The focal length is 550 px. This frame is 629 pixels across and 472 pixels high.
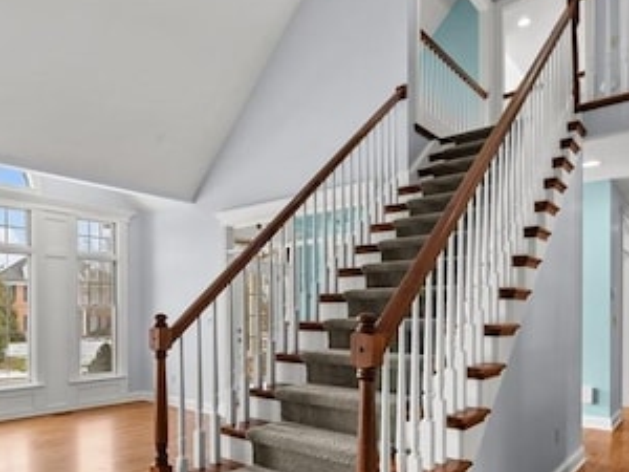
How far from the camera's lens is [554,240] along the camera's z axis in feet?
11.7

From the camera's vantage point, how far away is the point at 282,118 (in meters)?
5.59

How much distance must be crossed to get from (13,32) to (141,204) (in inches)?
125

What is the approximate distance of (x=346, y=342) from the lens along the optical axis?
3331 mm

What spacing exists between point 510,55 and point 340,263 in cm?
523

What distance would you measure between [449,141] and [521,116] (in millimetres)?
1525

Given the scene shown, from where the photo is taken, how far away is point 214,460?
2.68 metres

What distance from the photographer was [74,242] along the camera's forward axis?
654cm

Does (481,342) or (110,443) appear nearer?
(481,342)

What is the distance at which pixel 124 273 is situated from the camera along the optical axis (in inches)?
279

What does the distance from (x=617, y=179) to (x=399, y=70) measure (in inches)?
99.0

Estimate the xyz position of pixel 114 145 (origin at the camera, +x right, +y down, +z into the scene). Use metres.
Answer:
(-1.97, -0.85, 5.41)

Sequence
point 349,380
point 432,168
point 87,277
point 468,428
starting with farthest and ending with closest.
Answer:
point 87,277, point 432,168, point 349,380, point 468,428

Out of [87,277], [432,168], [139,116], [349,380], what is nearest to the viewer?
[349,380]

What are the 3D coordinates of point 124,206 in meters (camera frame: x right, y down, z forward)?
(-2.49, -0.35, 7.12)

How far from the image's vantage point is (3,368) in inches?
227

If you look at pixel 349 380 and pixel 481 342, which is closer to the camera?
pixel 481 342

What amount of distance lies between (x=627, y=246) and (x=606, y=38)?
2782mm

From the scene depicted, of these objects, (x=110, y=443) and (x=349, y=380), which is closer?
(x=349, y=380)

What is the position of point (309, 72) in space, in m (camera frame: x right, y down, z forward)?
(-0.08, -1.46, 5.37)

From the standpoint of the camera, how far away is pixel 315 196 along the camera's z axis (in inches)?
151

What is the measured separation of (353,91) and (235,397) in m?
3.02

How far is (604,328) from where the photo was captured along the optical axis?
574 cm
